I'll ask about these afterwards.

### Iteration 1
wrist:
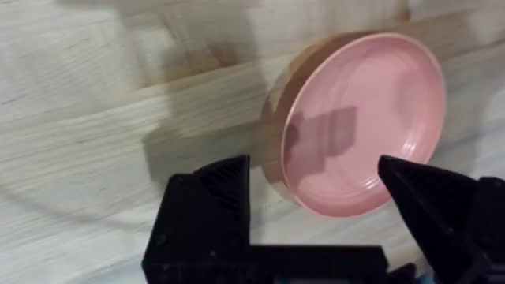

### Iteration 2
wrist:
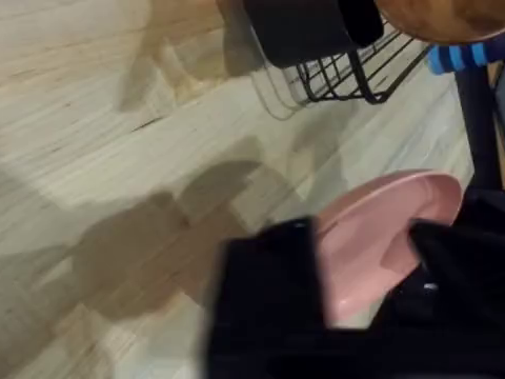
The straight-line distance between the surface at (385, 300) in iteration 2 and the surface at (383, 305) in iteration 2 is 1 cm.
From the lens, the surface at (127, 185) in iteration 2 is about 29 cm away.
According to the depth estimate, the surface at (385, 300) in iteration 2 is 56 cm from the camera.
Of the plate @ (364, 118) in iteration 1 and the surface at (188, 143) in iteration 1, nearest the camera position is the surface at (188, 143) in iteration 1.
